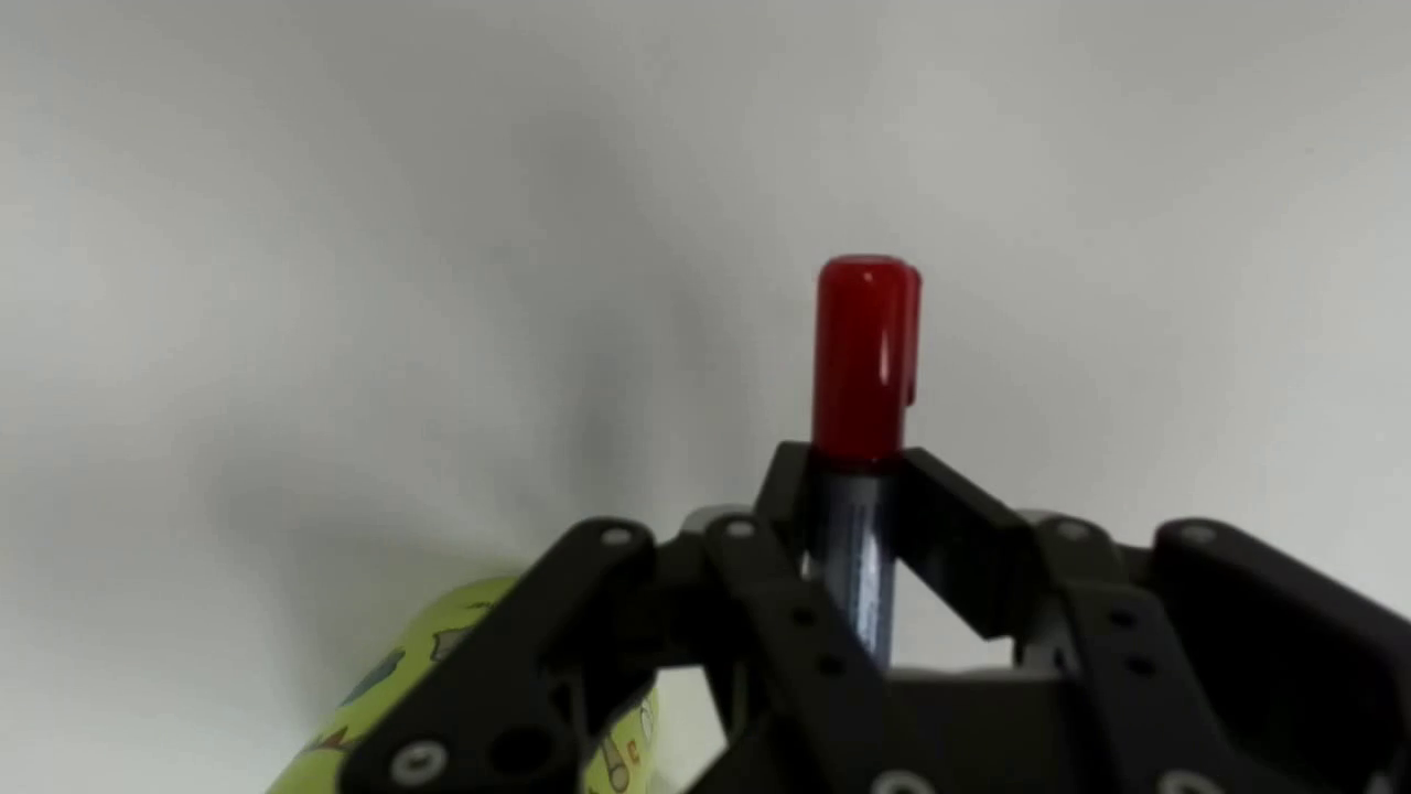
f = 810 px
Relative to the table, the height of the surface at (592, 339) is 0.0 cm.
